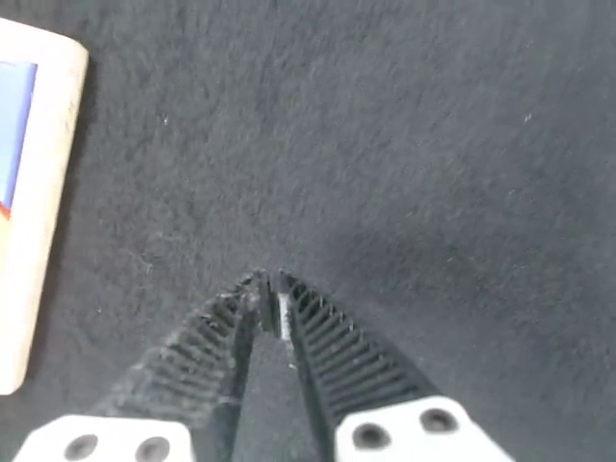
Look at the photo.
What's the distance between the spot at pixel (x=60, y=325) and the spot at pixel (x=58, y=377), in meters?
About 0.020 m.
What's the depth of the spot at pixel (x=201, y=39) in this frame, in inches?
About 6.1 in.
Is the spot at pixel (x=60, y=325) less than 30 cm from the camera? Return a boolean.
True
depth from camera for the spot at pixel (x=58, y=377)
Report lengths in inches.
About 6.4 in.
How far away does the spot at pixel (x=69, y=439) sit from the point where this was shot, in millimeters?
About 73 mm.
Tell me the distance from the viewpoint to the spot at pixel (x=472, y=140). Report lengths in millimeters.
About 173 mm.
